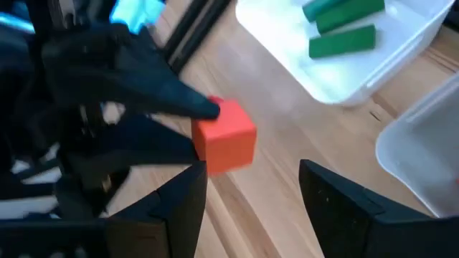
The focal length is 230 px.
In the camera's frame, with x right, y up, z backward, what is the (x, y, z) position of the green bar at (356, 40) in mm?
(145, 106, -272)
